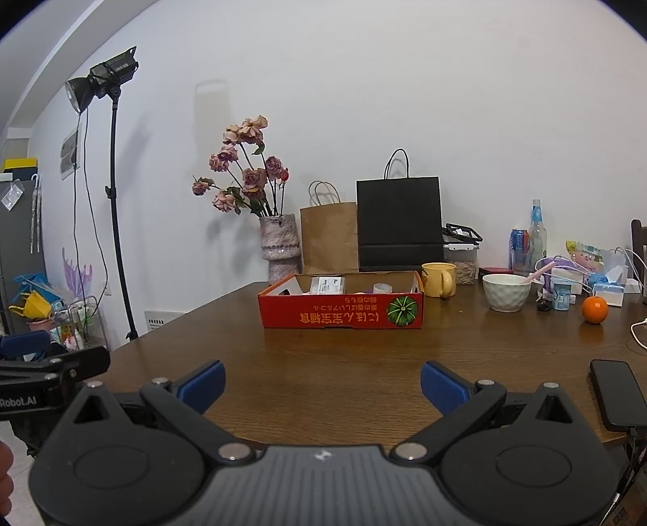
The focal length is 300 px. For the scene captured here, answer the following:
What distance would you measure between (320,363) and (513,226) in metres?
0.82

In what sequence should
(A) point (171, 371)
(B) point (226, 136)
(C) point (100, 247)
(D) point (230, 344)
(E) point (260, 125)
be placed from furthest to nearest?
(C) point (100, 247) > (B) point (226, 136) > (E) point (260, 125) > (D) point (230, 344) > (A) point (171, 371)

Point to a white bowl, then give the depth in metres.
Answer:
[506,292], 0.561 metres

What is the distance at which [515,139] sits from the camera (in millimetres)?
765

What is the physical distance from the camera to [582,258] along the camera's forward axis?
70.9cm

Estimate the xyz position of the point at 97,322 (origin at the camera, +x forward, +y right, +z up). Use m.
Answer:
(1.618, -1.551, -0.211)

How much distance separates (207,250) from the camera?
1.23m

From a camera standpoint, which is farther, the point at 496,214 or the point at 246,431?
the point at 496,214

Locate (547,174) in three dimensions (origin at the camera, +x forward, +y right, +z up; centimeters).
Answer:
(75.6, 75.4, 39.7)

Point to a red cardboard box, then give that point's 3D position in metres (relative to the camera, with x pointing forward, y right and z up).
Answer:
(342, 312), at (0.579, 0.033, -0.041)

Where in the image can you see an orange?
[595,310]

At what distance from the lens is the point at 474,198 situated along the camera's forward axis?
2.856 ft

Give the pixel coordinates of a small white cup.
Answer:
(382, 288)

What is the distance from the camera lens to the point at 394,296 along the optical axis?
0.55 meters

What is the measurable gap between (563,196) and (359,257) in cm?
77.1

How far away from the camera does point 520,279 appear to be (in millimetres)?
615

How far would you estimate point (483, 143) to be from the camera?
80.8cm

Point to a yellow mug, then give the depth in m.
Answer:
(439,279), 0.735 m

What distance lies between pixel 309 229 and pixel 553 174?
2.946ft

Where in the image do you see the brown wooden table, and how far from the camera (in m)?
(324, 356), 0.477 m

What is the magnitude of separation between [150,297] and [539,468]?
1686mm

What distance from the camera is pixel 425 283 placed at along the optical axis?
2.522ft

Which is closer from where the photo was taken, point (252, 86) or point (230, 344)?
point (230, 344)
